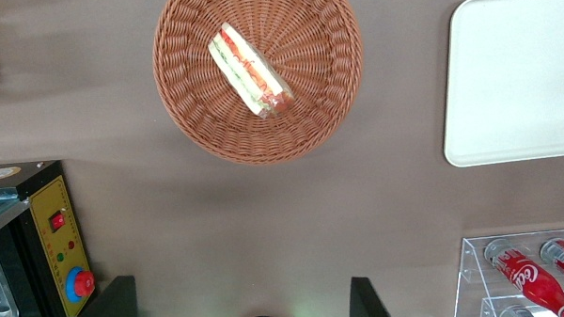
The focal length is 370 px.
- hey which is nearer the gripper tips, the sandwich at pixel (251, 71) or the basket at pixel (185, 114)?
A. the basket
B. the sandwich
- B
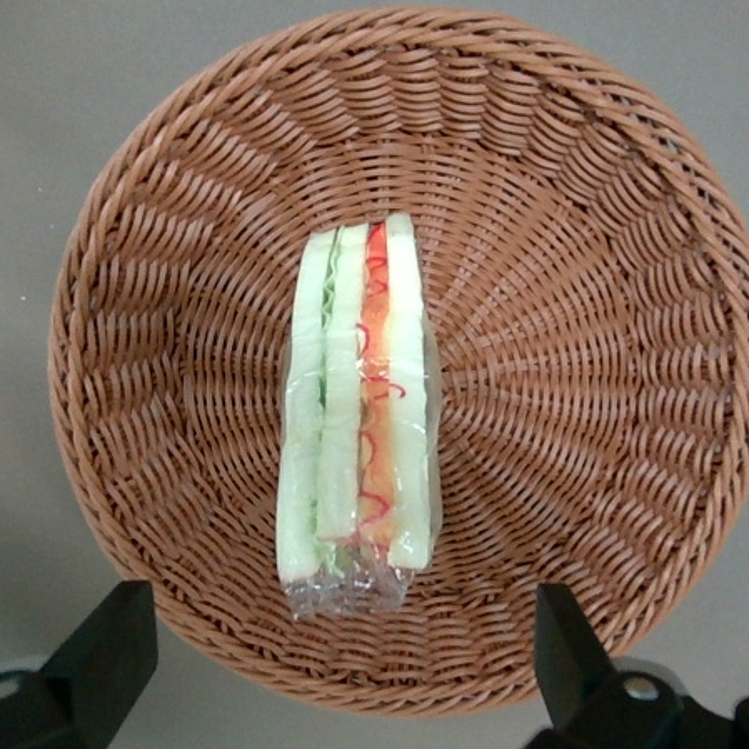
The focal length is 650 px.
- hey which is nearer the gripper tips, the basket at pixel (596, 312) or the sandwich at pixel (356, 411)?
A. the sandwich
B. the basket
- A
